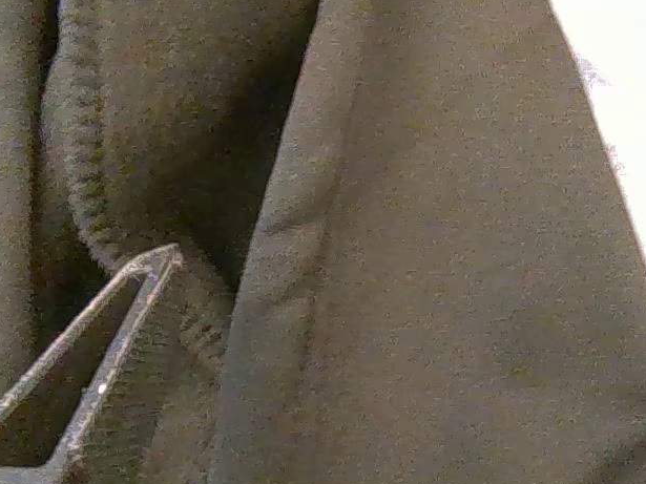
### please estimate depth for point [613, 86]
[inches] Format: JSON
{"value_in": 7.6}

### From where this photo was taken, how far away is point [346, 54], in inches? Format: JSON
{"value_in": 6.1}

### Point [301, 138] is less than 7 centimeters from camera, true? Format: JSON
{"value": false}

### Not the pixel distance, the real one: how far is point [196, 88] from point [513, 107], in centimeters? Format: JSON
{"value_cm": 8.0}

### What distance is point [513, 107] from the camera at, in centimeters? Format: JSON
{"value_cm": 17.4}

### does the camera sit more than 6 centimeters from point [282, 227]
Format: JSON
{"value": true}

